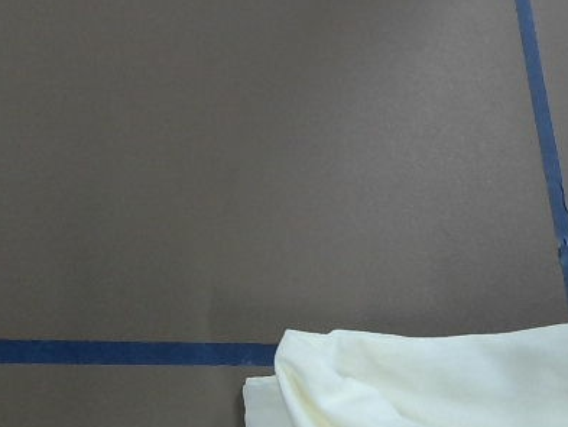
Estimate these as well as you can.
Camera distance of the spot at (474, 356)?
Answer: ~31 cm
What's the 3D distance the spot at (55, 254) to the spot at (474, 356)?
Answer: ~20 cm
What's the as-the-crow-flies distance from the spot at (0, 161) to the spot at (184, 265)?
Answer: ~10 cm
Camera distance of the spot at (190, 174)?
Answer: ~33 cm
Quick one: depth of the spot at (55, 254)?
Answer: ~31 cm
